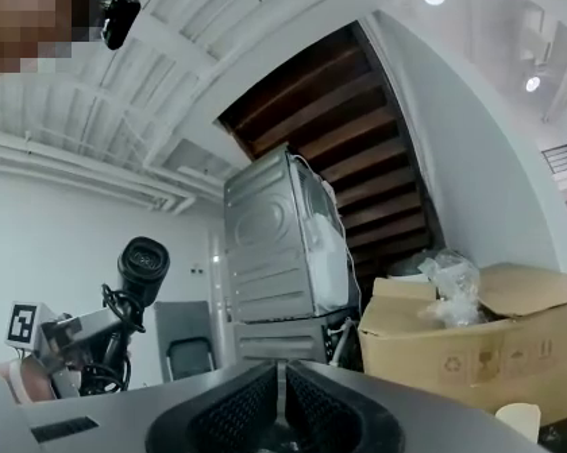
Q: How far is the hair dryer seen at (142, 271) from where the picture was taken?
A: Approximately 23 cm
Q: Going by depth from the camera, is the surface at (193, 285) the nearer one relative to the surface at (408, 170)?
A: No
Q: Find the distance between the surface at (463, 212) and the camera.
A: Approximately 106 cm
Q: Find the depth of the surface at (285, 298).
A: Approximately 81 cm
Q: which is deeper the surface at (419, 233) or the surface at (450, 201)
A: The surface at (419, 233)
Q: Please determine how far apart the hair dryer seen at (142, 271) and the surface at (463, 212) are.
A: Approximately 158 cm
